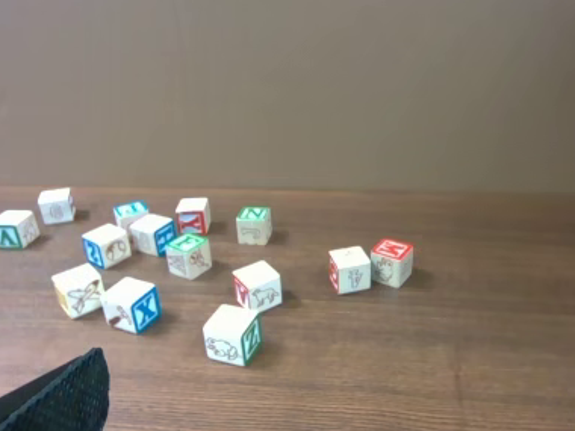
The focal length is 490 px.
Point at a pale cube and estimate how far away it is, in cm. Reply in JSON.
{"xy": [79, 285], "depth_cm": 39.5}
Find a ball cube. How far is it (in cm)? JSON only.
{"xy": [14, 232], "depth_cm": 49.4}
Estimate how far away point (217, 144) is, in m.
0.619
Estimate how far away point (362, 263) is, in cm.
42.5
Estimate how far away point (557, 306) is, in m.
0.416
